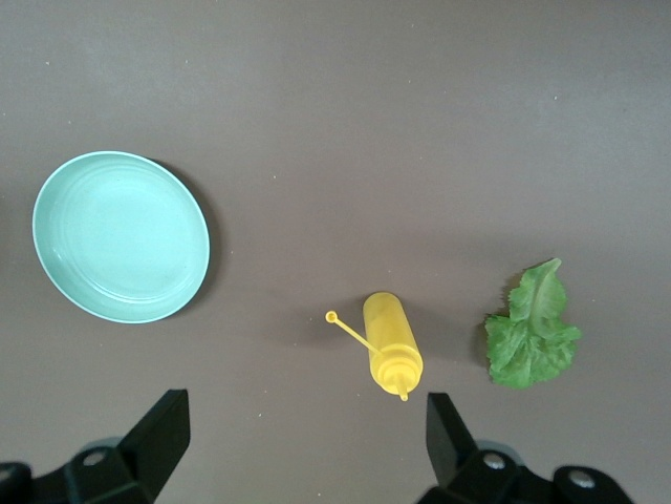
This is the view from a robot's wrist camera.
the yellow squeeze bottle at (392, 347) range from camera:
36.2 cm
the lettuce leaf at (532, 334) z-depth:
49.5 cm
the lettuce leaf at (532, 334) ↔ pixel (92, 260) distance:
53.9 cm
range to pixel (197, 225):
46.4 cm
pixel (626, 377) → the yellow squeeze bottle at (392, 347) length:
37.3 cm
